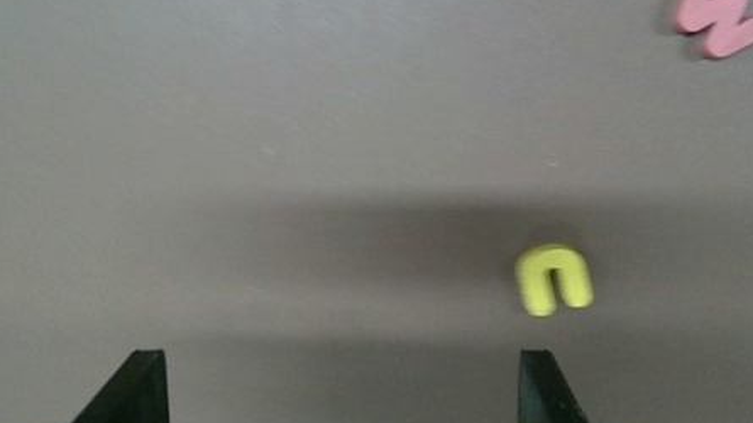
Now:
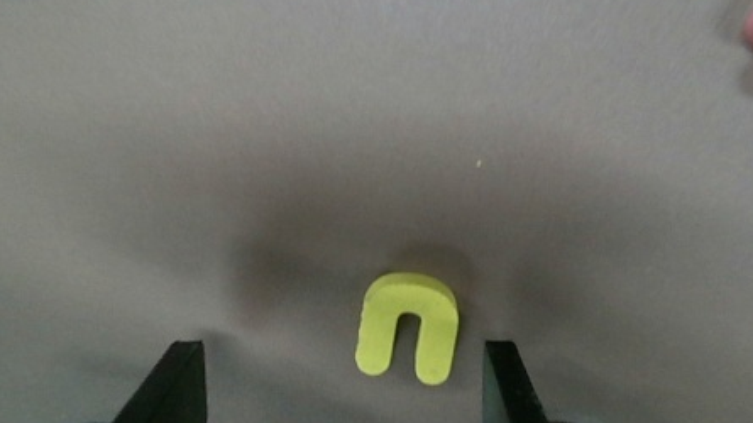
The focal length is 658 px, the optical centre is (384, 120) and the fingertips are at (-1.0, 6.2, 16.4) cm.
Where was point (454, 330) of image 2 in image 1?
[584, 269]
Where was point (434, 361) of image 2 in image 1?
[579, 292]
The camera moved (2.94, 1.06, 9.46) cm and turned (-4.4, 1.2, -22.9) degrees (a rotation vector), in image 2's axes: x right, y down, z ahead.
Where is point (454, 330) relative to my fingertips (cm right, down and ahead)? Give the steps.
In image 1: (584, 269)
Lens distortion: small
With the camera's turn undone = (584, 269) rotated by (4.4, -1.2, 22.9) degrees = (504, 279)
Disparity in y = 279 - 330 = -51 px
Pixels from centre = 279 - 120 = 159 px
Depth = (focal length * move down - pixels from centre * move ahead) / disparity = (658 * 1.06 - 159 * 9.46) / (-51) = (697.48 - 1504.14) / (-51) = -806.66 / (-51) = 15.8 cm
Right of the camera = (x - centre x) * depth / focal length = (454 - 384) * 15.8 / 658 = 1.7 cm
Down from the camera = (y - centre y) * depth / focal length = (330 - 120) * 15.8 / 658 = 5.0 cm
Offset = (right, down, depth) - fingertips = (1.7, 5.0, 15.8) - (-1.0, 6.2, 16.4) = (2.7, -1.2, -0.6) cm
Would closing now pinch that exact spot? maybe
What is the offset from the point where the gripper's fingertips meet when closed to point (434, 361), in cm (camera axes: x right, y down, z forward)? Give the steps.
In image 1: (579, 292)
Lens distortion: small
With the camera's turn undone = (579, 292) rotated by (4.4, -1.2, 22.9) degrees = (490, 297)
Disparity in y = 297 - 361 = -64 px
Pixels from centre = 297 - 120 = 177 px
Depth = (focal length * move down - pixels from centre * move ahead) / disparity = (658 * 1.06 - 177 * 9.46) / (-64) = (697.48 - 1674.42) / (-64) = -976.94 / (-64) = 15.3 cm
Right of the camera = (x - centre x) * depth / focal length = (434 - 384) * 15.3 / 658 = 1.2 cm
Down from the camera = (y - centre y) * depth / focal length = (361 - 120) * 15.3 / 658 = 5.6 cm
Offset = (right, down, depth) - fingertips = (1.2, 5.6, 15.3) - (-1.0, 6.2, 16.4) = (2.2, -0.6, -1.1) cm
Would closing now pinch that exact spot? maybe
